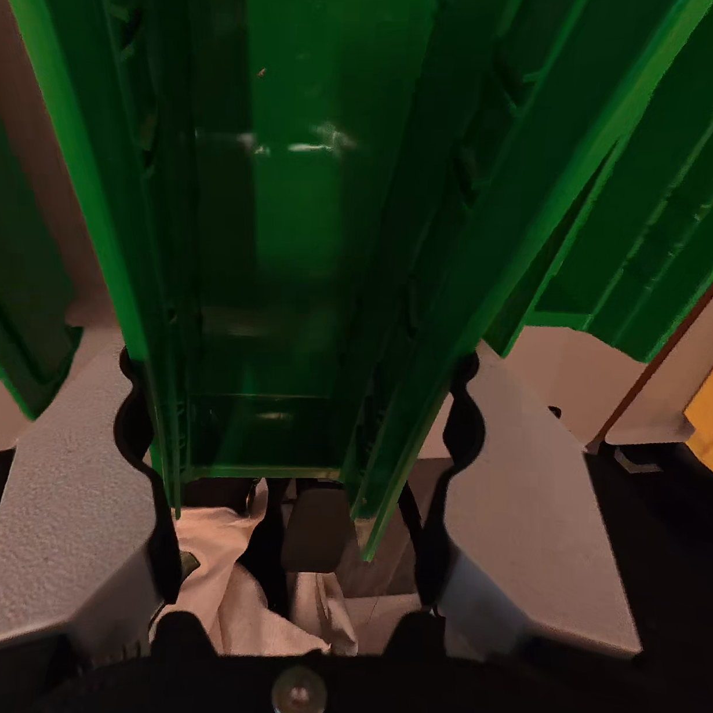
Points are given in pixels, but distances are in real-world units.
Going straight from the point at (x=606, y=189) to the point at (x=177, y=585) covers 37 cm.
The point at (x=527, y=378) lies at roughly 48 cm from the camera.
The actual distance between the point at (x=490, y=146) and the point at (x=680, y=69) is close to 27 cm.
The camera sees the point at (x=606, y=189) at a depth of 35 cm.
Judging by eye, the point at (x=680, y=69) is 30 cm from the camera.
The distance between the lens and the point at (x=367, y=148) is 17 cm.
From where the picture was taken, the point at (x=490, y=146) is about 12 cm away.
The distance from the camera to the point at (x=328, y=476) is 24 cm.
